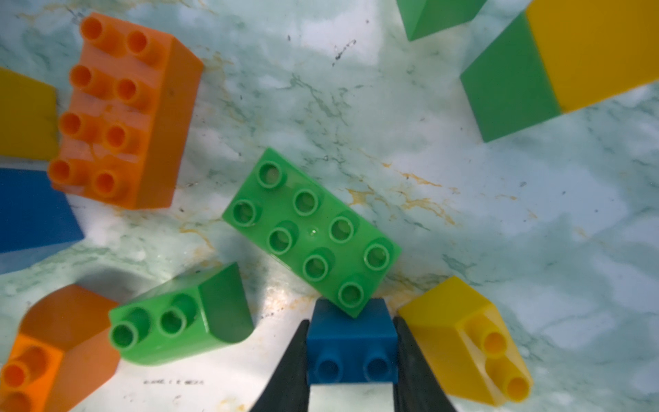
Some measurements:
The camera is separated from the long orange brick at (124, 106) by 0.085 metres.
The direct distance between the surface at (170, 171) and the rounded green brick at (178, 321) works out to 0.058 metres.
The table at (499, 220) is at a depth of 0.108 metres.
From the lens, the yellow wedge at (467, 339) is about 0.080 metres away.
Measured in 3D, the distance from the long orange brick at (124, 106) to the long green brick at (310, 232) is 0.082 metres.
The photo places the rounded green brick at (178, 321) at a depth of 0.079 metres.
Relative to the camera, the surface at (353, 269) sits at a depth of 0.088 metres.
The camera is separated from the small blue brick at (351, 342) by 0.078 metres.
